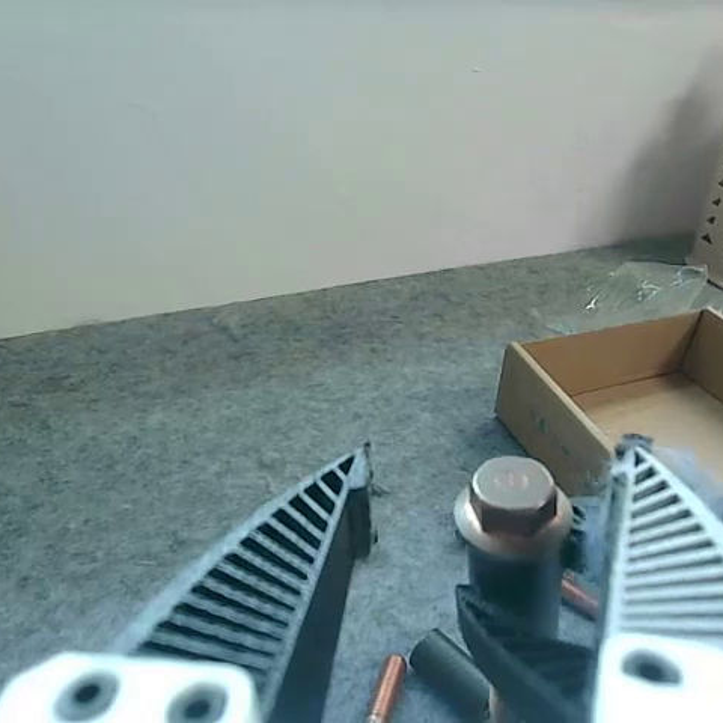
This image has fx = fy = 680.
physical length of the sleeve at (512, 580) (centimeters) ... 2.8
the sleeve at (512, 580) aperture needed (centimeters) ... 1.9
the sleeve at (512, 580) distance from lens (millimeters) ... 122
